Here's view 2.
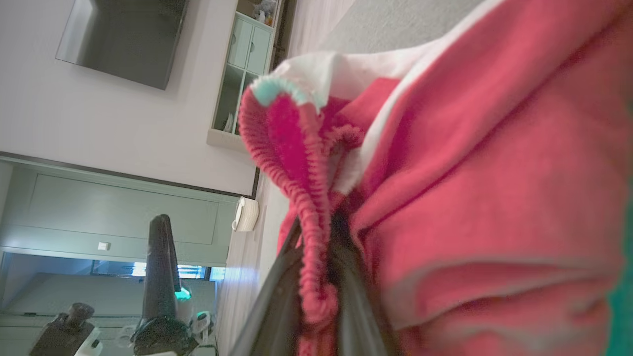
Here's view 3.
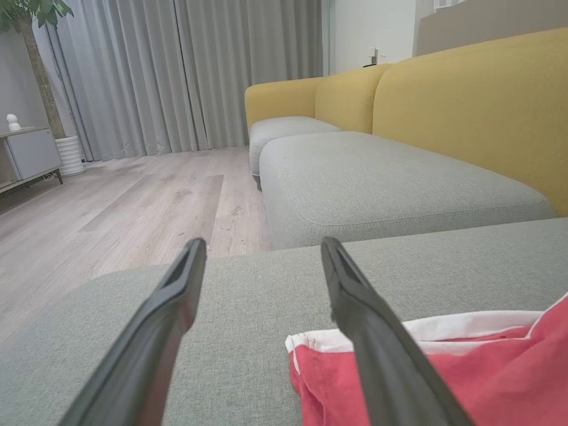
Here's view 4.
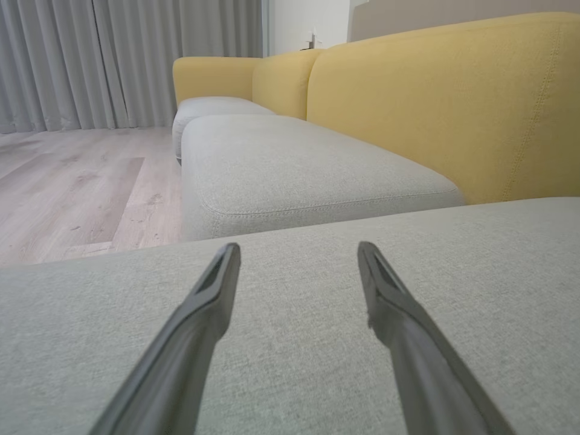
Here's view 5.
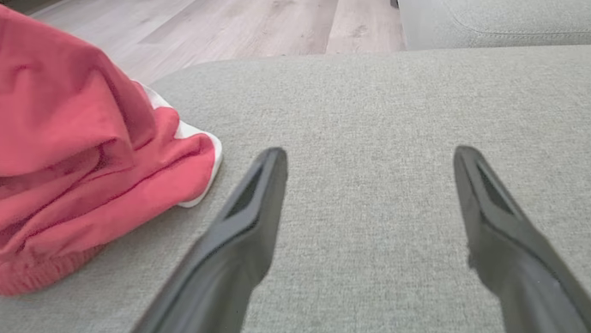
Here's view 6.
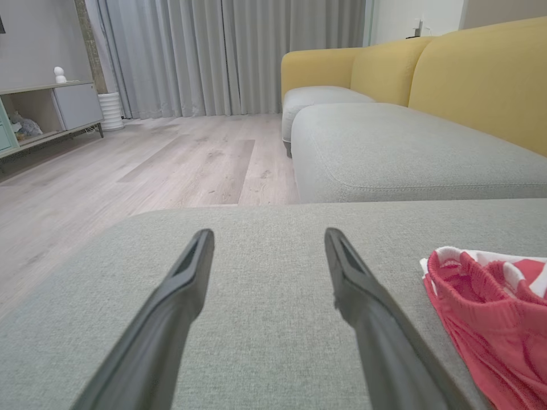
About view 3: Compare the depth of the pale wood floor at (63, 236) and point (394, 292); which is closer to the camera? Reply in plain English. Out of the pale wood floor at (63, 236) and point (394, 292), closest to the camera is point (394, 292).
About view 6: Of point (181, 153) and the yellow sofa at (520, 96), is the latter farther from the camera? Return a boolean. false
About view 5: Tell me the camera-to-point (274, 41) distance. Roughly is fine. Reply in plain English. The estimated depth of point (274, 41) from the camera is 1.5 meters.
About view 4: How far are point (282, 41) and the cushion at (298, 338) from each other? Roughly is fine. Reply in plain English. In the real scene, point (282, 41) and the cushion at (298, 338) are separated by 3.0 meters, point to point.
